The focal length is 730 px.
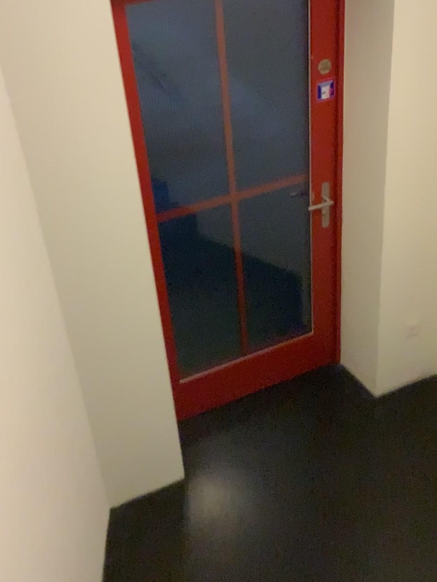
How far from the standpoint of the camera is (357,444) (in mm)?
3369

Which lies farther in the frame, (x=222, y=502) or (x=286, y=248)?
(x=286, y=248)

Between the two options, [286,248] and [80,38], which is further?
[286,248]

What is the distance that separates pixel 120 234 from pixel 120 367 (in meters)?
0.55

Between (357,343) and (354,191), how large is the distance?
2.73 feet

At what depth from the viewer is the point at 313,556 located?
290 cm

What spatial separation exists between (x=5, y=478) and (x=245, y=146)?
2645mm

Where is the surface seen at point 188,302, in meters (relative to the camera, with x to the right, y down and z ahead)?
(-0.18, 0.07, 4.45)

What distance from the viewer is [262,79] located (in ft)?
12.8

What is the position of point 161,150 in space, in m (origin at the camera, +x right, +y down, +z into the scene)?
(-0.33, -0.82, 4.22)

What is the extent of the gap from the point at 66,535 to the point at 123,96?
56.9 inches

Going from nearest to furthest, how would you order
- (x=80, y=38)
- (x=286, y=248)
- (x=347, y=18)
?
(x=80, y=38) < (x=347, y=18) < (x=286, y=248)

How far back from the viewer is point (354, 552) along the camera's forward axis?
2892 mm

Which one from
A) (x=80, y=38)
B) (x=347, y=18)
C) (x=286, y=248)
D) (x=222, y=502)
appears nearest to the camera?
(x=80, y=38)

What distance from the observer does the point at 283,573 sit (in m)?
2.84

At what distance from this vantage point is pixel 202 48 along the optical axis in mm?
4118

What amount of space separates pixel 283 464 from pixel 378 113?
5.23ft

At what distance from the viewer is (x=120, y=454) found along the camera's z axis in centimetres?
304

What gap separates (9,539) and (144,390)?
117 centimetres

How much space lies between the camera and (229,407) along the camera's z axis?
3.62 meters

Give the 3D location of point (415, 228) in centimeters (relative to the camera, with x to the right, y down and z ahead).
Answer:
(87, -28, 317)

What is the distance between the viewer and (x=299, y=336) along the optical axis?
12.2 ft
